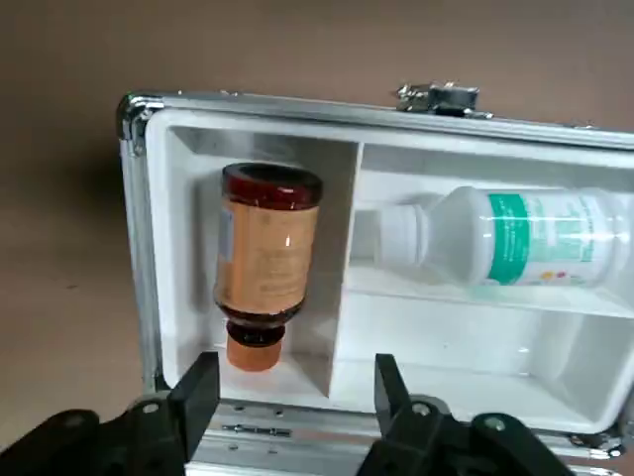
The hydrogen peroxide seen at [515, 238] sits 15.3 cm from the camera.
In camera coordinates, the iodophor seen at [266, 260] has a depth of 16.1 cm.
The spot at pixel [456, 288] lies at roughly 17.4 cm from the camera.
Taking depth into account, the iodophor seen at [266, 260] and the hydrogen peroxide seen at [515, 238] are 10.1 cm apart.
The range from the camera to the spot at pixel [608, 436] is 19.5 cm.
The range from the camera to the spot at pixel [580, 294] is 17.6 cm.
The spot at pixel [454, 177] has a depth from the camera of 18.5 cm.
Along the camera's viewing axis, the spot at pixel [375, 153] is 18.1 cm out.
